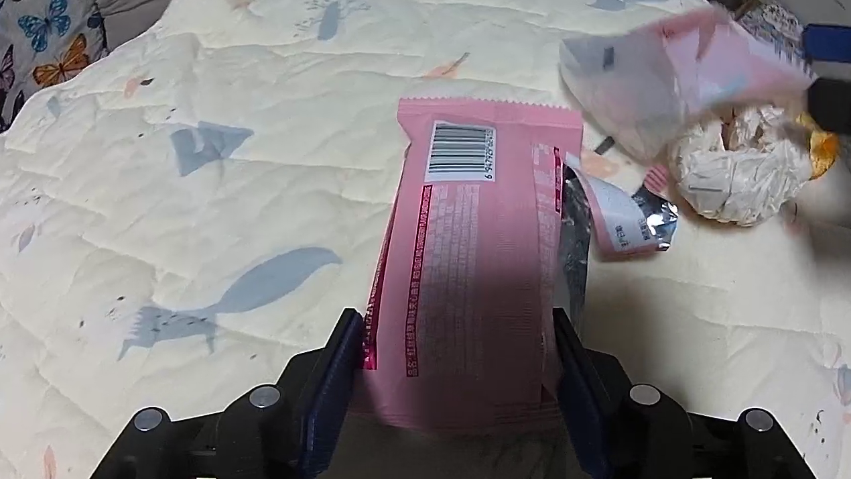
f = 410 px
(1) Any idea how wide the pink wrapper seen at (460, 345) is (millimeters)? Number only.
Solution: 50
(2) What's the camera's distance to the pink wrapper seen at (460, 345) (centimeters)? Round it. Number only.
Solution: 10
